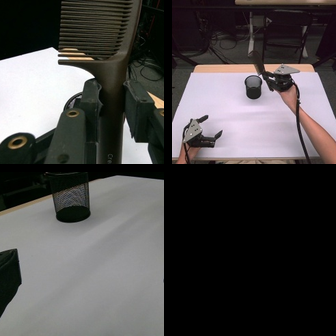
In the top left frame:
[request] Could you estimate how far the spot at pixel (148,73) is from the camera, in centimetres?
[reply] ~163.3 cm
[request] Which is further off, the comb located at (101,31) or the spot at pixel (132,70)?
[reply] the spot at pixel (132,70)
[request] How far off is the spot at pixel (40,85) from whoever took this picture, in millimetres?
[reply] ~412 mm
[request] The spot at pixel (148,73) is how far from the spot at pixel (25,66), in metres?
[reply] ~1.481 m
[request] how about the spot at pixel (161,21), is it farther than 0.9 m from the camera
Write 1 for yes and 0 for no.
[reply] 1
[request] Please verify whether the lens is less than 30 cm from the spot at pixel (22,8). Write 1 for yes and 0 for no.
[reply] 0
